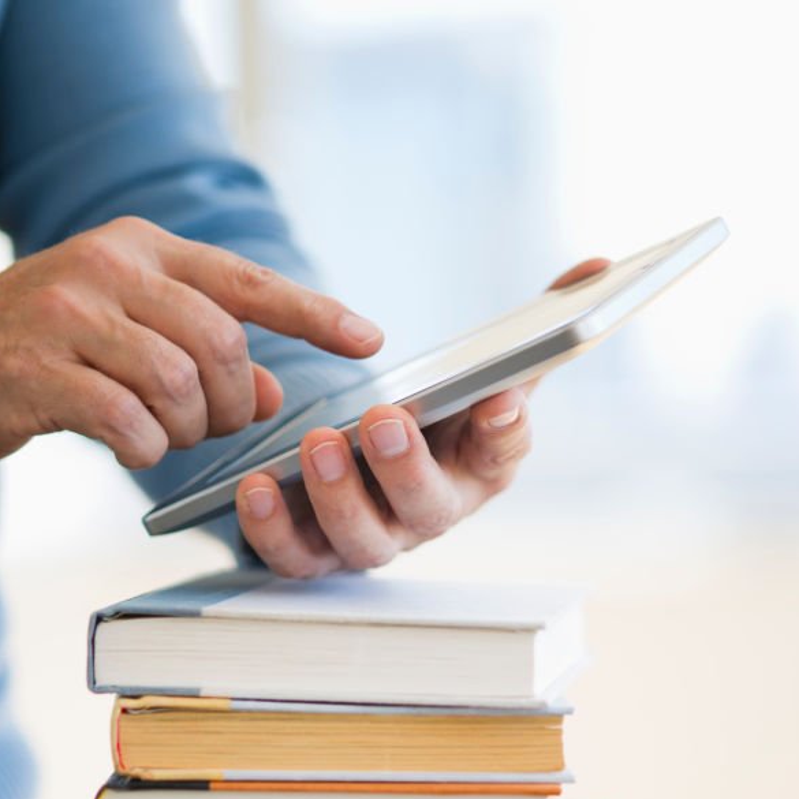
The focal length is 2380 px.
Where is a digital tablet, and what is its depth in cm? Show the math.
Position in the image: (454, 373)
Edges: (144, 521), (727, 235)
Apparent size = √((727 − 144)² + (521 − 235)²) = 649 px
Actual size ≈ 22.6 cm
Depth = focal length × actual size ÷ apparent size = 2380 × 22.6 ÷ 649 = 82.9 cm
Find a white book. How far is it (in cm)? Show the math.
Position in the image: (340, 639)
Edges: (89, 643), (583, 643)
Apparent size = 583 − 89 = 494 px
Actual size ≈ 15.6 cm
Depth = focal length × actual size ÷ apparent size = 2380 × 15.6 ÷ 494 = 75.2 cm
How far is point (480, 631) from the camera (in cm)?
73.6
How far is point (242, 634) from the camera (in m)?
0.748
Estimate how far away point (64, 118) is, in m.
1.085
